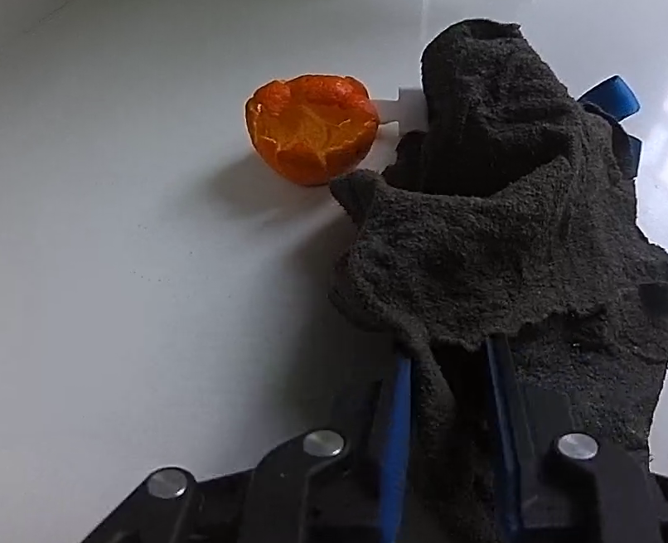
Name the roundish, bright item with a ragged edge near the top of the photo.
Orange peel
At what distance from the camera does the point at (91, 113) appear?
Roughly 22.9 centimetres
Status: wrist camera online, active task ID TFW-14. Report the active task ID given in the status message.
The active task ID is TFW-14.
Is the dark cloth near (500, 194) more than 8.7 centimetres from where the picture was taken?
Yes
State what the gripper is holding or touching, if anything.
The gripper's jaws appear to be touching a dark grey cloth, with part of it lying between them.
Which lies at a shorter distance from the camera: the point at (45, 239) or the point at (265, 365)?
The point at (265, 365)
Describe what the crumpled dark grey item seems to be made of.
It seems to be made of a soft, fuzzy fabric, like terry cloth or microfibre.
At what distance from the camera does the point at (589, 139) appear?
Roughly 13.1 centimetres
